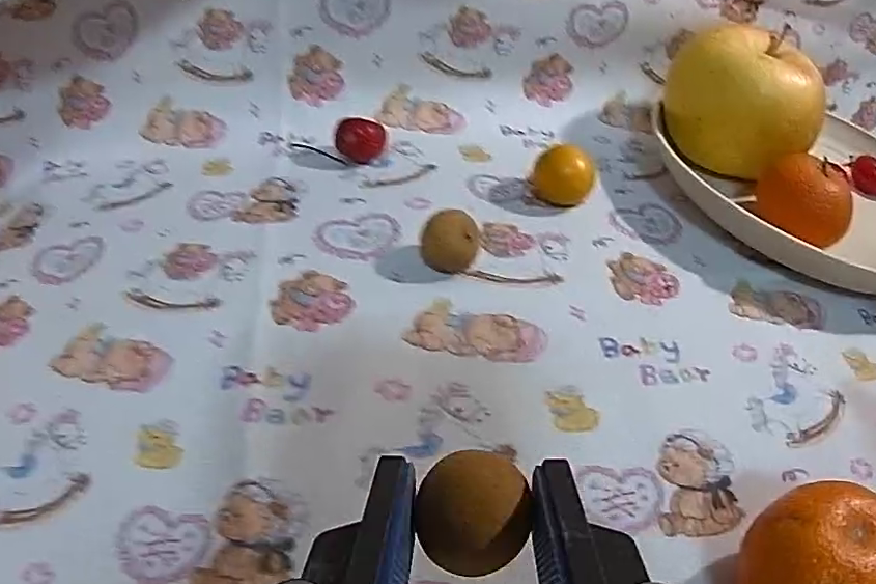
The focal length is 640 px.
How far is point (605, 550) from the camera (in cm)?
8.6
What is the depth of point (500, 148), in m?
0.33
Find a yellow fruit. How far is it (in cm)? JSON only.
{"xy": [741, 94], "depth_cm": 27.3}
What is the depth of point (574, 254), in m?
0.27
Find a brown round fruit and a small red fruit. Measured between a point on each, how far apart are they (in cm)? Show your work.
Brown round fruit: pixel (448, 240), depth ~ 23.7 cm
Small red fruit: pixel (362, 136), depth ~ 29.3 cm
Offset in the image plane ~ 7.1 cm
Depth offset = 29.3 - 23.7 = 5.6 cm
Straight-line distance = sqrt(offset in the image plane**2 + depth offset**2) = sqrt(7.1**2 + 5.6**2) = 9.0 cm
